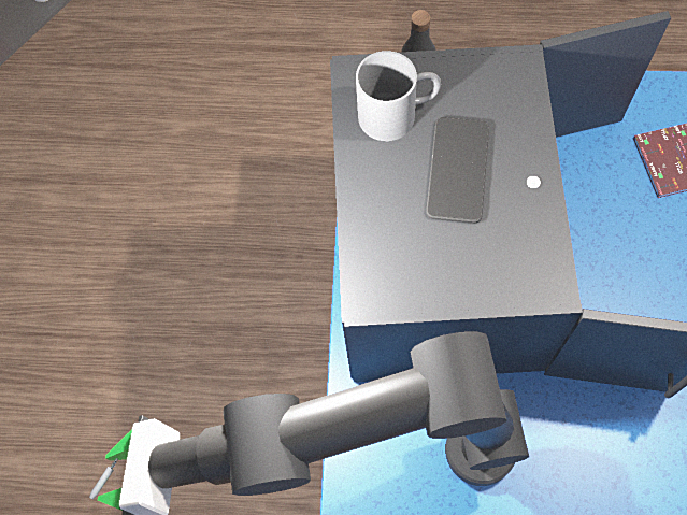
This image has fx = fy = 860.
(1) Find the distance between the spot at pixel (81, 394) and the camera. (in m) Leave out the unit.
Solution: 2.06
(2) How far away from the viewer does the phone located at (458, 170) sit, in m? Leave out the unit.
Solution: 1.19
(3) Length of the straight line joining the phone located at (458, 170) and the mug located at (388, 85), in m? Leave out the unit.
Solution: 0.16
